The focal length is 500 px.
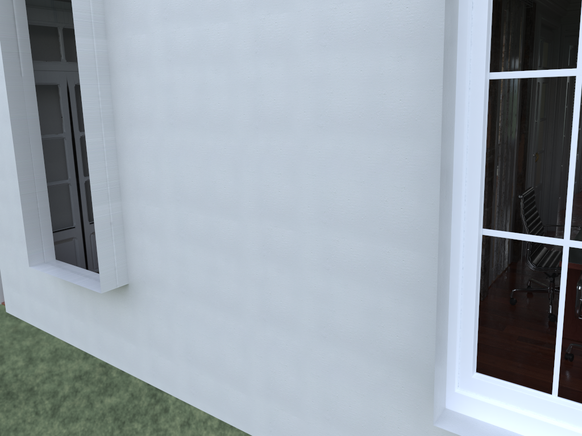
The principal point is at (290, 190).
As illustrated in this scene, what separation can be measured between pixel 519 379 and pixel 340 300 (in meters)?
1.80

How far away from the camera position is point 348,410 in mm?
2438

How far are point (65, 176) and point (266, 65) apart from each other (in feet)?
11.3

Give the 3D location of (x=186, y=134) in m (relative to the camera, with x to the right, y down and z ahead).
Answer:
(-0.58, -0.31, 2.81)

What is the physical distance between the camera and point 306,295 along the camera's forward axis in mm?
2480

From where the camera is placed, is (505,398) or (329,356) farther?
(329,356)

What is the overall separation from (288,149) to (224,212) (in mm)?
573

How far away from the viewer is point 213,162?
2716 millimetres

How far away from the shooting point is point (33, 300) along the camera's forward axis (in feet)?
14.2

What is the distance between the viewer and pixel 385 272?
2191mm

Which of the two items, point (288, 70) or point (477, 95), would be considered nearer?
point (477, 95)

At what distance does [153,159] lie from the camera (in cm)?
303

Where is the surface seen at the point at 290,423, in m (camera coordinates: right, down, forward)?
(0.00, 1.25, 2.69)

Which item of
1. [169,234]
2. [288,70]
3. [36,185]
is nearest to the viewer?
[288,70]

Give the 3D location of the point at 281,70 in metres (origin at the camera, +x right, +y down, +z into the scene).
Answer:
(-0.05, -0.56, 2.35)

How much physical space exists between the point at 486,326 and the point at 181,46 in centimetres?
323

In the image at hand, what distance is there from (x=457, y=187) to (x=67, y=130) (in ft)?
13.0

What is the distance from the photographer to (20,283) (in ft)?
14.5

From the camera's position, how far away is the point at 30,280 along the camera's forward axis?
4293 mm

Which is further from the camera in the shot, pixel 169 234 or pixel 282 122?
pixel 169 234

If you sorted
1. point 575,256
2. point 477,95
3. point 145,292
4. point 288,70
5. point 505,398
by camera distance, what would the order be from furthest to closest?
point 575,256 → point 145,292 → point 288,70 → point 505,398 → point 477,95

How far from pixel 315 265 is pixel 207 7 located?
141 centimetres

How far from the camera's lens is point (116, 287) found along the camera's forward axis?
10.9 feet
